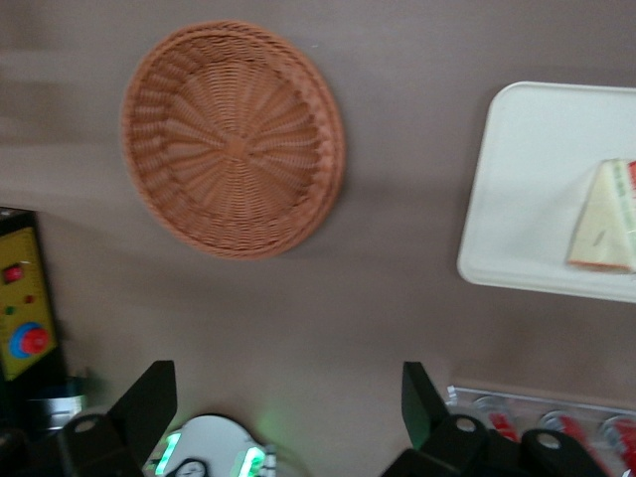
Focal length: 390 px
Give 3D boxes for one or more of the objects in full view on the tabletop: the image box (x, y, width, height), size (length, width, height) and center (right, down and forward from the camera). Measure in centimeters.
- round wicker basket: [122, 21, 223, 238]; [28.3, 28.2, 6.1]; [-10.8, -11.8, 51.0] cm

